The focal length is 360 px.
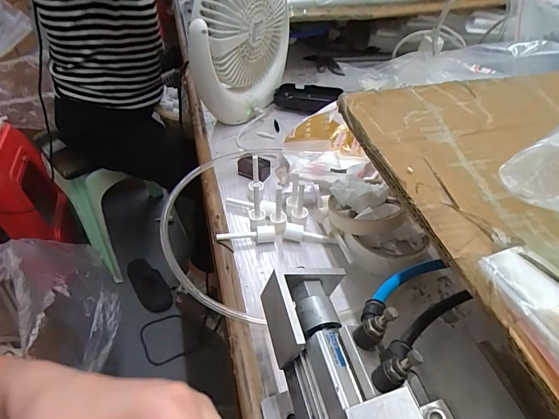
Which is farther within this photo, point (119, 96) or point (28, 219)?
point (28, 219)

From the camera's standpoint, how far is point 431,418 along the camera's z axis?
0.224m

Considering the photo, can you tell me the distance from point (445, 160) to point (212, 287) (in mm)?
932

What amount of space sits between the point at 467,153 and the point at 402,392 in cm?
18.4

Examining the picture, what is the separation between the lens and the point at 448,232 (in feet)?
0.738

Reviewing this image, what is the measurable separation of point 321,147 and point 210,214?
17.5 cm

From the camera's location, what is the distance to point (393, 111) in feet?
1.069

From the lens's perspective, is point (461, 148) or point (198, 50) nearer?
point (461, 148)

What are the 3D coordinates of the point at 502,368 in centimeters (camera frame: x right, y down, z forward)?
(15.7, 11.2, 26.4)

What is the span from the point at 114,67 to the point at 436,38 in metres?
0.647

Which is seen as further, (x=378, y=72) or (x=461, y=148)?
(x=378, y=72)

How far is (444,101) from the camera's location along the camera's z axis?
1.118 ft

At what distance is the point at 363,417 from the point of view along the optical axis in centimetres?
19.1

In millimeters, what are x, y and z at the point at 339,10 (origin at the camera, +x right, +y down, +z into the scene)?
(99, -330, 609)

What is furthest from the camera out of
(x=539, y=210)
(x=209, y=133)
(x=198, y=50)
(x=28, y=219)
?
(x=28, y=219)

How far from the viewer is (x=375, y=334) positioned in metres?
0.219

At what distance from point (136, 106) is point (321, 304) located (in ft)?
2.542

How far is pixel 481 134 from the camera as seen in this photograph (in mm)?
307

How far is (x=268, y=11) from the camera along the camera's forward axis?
1.711 feet

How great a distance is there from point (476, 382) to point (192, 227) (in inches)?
35.62

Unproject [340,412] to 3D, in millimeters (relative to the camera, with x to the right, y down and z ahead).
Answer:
(33, 110, 198)

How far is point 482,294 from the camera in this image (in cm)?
19.3

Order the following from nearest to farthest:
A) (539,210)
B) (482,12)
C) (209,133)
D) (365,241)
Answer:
1. (539,210)
2. (365,241)
3. (209,133)
4. (482,12)
